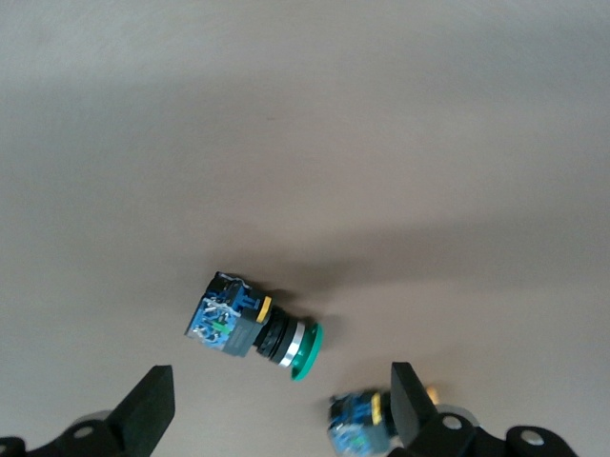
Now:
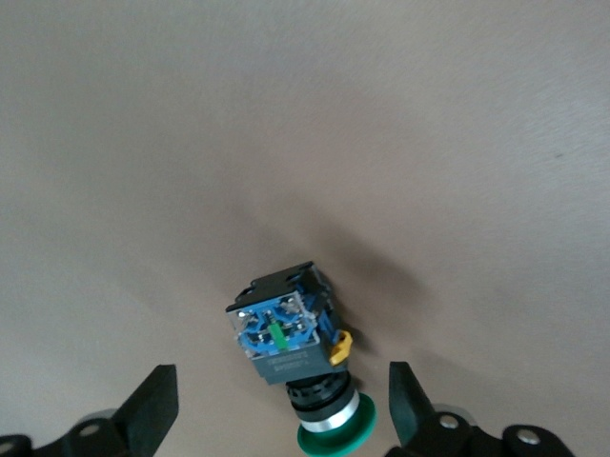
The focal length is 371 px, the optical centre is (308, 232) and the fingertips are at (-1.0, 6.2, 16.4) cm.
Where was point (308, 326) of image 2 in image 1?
[228, 311]
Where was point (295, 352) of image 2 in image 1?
[235, 329]
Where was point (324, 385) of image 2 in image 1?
[269, 336]
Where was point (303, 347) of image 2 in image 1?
[236, 323]
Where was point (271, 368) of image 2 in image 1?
[233, 347]
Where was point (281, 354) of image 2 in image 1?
[231, 336]
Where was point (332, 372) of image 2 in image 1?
[264, 326]
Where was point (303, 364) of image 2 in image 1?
[244, 332]
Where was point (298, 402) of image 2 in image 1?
[266, 354]
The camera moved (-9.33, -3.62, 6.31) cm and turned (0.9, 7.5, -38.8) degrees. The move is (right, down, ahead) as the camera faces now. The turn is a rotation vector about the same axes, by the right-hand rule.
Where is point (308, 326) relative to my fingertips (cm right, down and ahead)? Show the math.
In image 1: (228, 311)
Lens distortion: small
Corrected for the turn = (228, 311) rotated by (-0.9, -7.5, 38.8) degrees = (143, 233)
Disparity in x = 143 − 308 = -165 px
Pixels from centre = 143 − 308 = -165 px
Depth = (focal length × move right − pixels from centre × move ahead) ÷ disparity = (371 × (-9.33) − (-165) × 6.31) ÷ (-165) = (-3461.43 − (-1041.15)) ÷ (-165) = -2420.28 ÷ (-165) = 14.7 cm
Right of the camera = (x − centre x) × depth ÷ focal length = (308 − 308) × 14.7 ÷ 371 = 0.0 cm
Down from the camera = (y − centre y) × depth ÷ focal length = (326 − 232) × 14.7 ÷ 371 = 3.7 cm
From the fingertips = (right, down, depth) − fingertips = (0.0, 3.7, 14.7) − (-1.0, 6.2, 16.4) = (1.0, -2.5, -1.7) cm
Between the fingers? no
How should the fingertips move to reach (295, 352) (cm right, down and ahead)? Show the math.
In image 1: (235, 329)
Lens distortion: small
Corrected for the turn = (235, 329) rotated by (-0.9, -7.5, 38.8) degrees = (137, 252)
Disparity in x = 137 − 295 = -158 px
Pixels from centre = 137 − 308 = -171 px
Depth = (focal length × move right − pixels from centre × move ahead) ÷ disparity = (371 × (-9.33) − (-171) × 6.31) ÷ (-158) = (-3461.43 − (-1079.01)) ÷ (-158) = -2382.42 ÷ (-158) = 15.1 cm
Right of the camera = (x − centre x) × depth ÷ focal length = (295 − 308) × 15.1 ÷ 371 = -0.5 cm
Down from the camera = (y − centre y) × depth ÷ focal length = (352 − 232) × 15.1 ÷ 371 = 4.9 cm
From the fingertips = (right, down, depth) − fingertips = (-0.5, 4.9, 15.1) − (-1.0, 6.2, 16.4) = (0.5, -1.3, -1.3) cm
Between the fingers? maybe
